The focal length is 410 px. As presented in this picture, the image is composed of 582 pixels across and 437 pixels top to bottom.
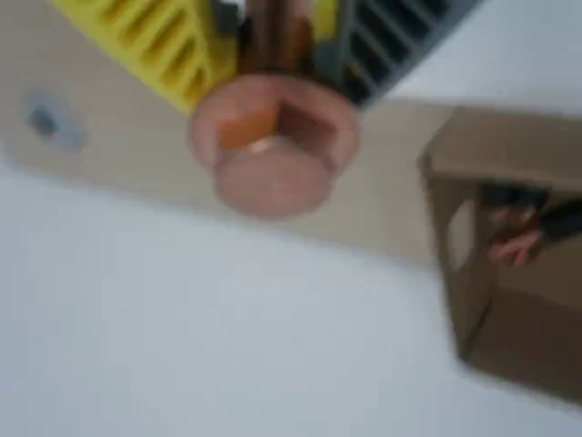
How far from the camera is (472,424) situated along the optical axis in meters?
0.38

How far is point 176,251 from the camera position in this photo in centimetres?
46.9

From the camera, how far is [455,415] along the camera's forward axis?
15.22 inches

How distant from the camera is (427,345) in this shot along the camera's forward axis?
0.39 metres

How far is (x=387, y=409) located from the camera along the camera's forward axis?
1.322 feet

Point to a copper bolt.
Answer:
[274,147]

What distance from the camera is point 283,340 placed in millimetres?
443

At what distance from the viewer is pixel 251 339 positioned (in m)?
0.45

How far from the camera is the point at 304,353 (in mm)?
437

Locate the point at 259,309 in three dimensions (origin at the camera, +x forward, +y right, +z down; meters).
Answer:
(0.448, -0.023, 0.105)
